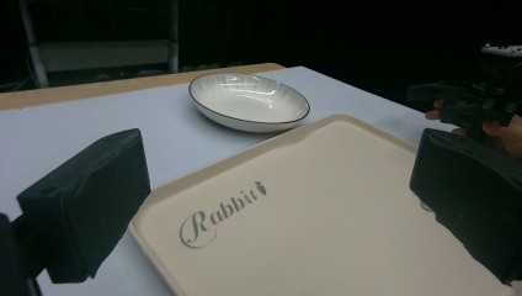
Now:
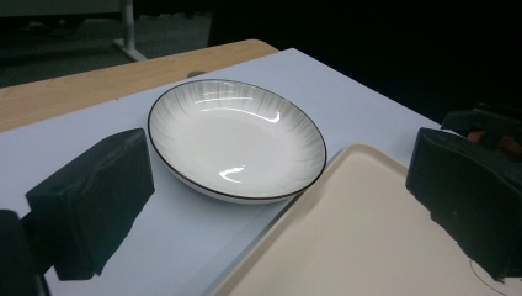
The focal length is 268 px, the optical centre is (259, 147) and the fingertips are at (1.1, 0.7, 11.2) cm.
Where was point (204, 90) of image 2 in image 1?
[226, 78]
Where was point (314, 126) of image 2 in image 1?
[300, 94]
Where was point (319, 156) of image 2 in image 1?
[303, 107]
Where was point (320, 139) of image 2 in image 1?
[304, 100]
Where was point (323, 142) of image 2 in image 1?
[306, 102]
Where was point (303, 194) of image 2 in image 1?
[290, 131]
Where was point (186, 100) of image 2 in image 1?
[214, 83]
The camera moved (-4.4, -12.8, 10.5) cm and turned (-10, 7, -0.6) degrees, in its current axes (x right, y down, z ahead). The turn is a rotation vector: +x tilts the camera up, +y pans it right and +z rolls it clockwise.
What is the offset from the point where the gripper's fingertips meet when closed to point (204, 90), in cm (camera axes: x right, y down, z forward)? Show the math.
In image 1: (226, 78)
Lens distortion: small
Without the rotation = (226, 78) rotated by (10, -7, 0.6) degrees = (190, 22)
Disparity in y = 22 - 90 = -68 px
Pixels from centre = 22 - 147 = -125 px
Depth = (focal length * move down - pixels from centre * move ahead) / disparity = (268 * (-12.8) - (-125) * 10.5) / (-68) = (-3430.4 - (-1312.5)) / (-68) = -2117.9 / (-68) = 31.1 cm
Right of the camera = (x - centre x) * depth / focal length = (204 - 259) * 31.1 / 268 = -6.4 cm
Down from the camera = (y - centre y) * depth / focal length = (90 - 147) * 31.1 / 268 = -6.6 cm
Offset = (right, down, depth) - fingertips = (-6.4, -6.6, 31.1) - (1.1, 0.7, 11.2) = (-7.5, -7.3, 19.9) cm
Between the fingers? no
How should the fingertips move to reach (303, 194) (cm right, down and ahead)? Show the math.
In image 1: (290, 131)
Lens distortion: small
Without the rotation = (290, 131) rotated by (10, -7, 0.6) degrees = (258, 83)
Disparity in y = 83 - 194 = -111 px
Pixels from centre = 83 - 147 = -64 px
Depth = (focal length * move down - pixels from centre * move ahead) / disparity = (268 * (-12.8) - (-64) * 10.5) / (-111) = (-3430.4 - (-672)) / (-111) = -2758.4 / (-111) = 24.9 cm
Right of the camera = (x - centre x) * depth / focal length = (303 - 259) * 24.9 / 268 = 4.1 cm
Down from the camera = (y - centre y) * depth / focal length = (194 - 147) * 24.9 / 268 = 4.4 cm
Offset = (right, down, depth) - fingertips = (4.1, 4.4, 24.9) - (1.1, 0.7, 11.2) = (3.0, 3.7, 13.7) cm
Between the fingers? no
